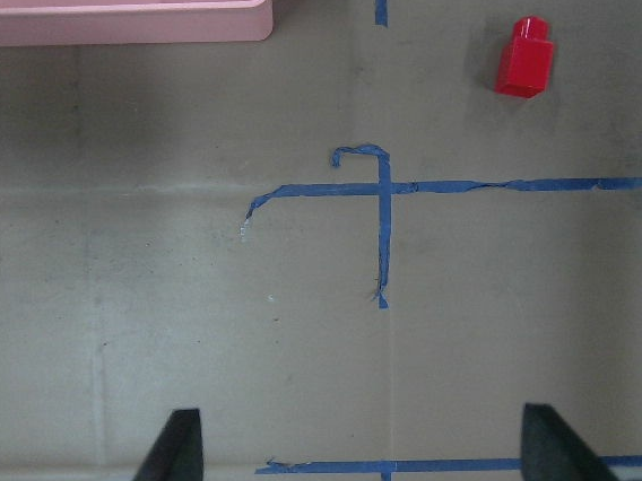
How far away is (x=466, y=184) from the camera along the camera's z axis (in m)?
0.441

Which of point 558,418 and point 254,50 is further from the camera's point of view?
point 254,50

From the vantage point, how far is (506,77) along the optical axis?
0.407 metres

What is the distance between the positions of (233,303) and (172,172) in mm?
122

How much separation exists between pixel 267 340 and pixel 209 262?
0.272 feet

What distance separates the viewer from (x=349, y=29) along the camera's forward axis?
0.431 m

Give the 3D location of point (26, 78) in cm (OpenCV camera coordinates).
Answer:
(-24.7, -13.6, 43.6)

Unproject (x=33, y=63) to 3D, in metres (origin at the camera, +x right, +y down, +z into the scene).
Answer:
(-0.241, -0.148, 0.435)

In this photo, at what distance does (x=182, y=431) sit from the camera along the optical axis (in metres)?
0.132

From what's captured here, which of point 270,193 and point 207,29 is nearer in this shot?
point 207,29

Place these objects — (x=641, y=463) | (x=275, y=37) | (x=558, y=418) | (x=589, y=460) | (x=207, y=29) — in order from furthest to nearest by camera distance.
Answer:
(x=641, y=463)
(x=275, y=37)
(x=207, y=29)
(x=558, y=418)
(x=589, y=460)

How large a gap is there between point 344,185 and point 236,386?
0.196 metres

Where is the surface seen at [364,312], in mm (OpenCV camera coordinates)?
(37, 61, 450)

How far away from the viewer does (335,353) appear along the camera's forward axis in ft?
1.486

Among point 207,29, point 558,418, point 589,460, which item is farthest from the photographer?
point 207,29

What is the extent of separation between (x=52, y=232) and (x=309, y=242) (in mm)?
218

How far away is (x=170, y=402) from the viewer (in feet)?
1.499

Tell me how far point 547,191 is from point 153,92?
1.117 feet

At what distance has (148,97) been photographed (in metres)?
0.436

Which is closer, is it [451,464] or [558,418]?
[558,418]

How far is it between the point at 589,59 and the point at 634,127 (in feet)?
0.224

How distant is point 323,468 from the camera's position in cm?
46.1

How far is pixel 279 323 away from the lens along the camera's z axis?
451 millimetres
